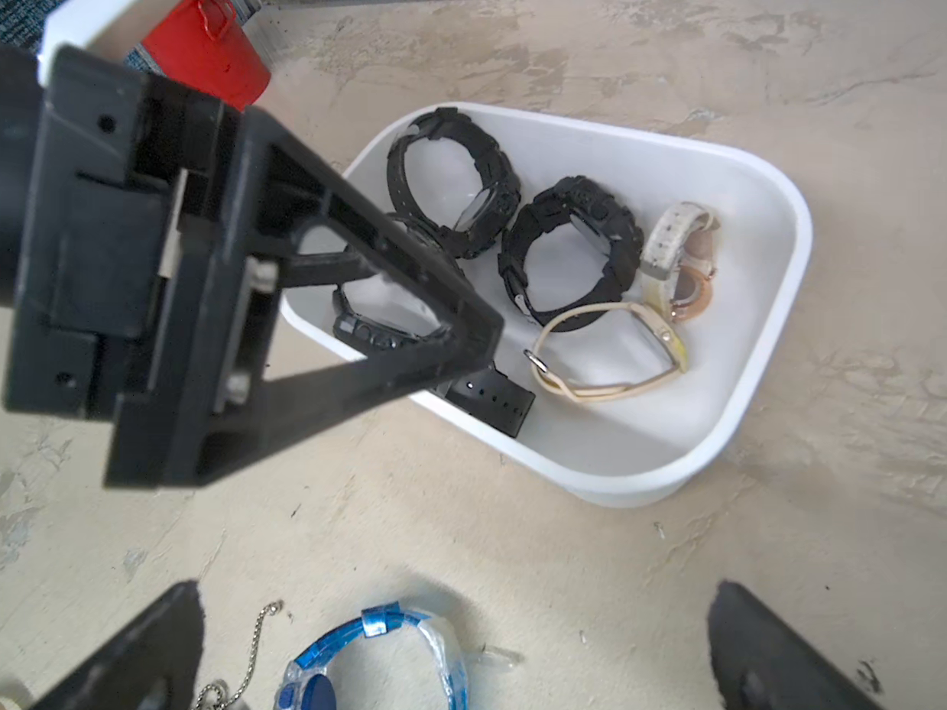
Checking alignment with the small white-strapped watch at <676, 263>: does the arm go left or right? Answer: Right.
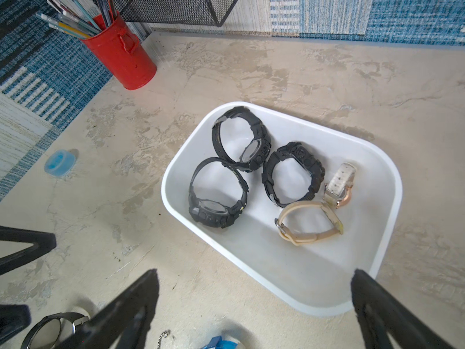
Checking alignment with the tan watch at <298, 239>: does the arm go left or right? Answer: Right.
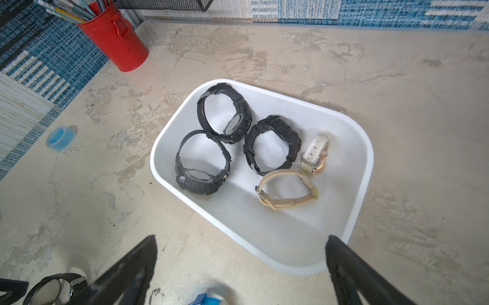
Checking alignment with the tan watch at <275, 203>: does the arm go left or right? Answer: Right.
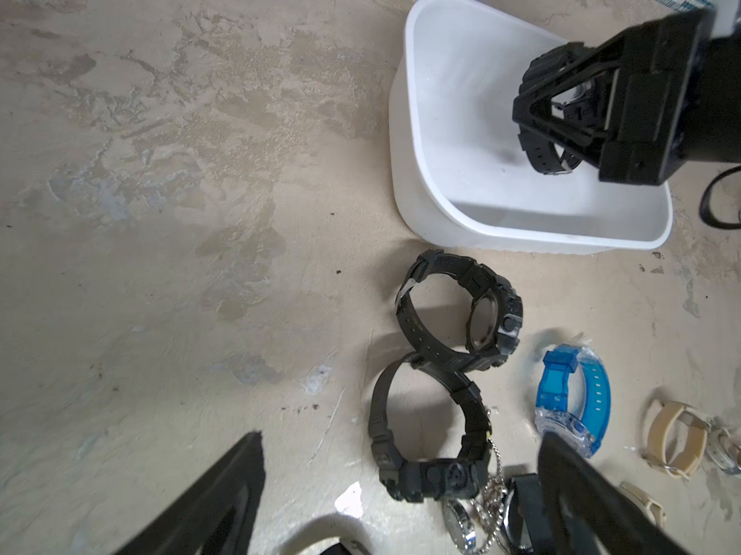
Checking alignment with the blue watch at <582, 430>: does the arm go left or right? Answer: Right.
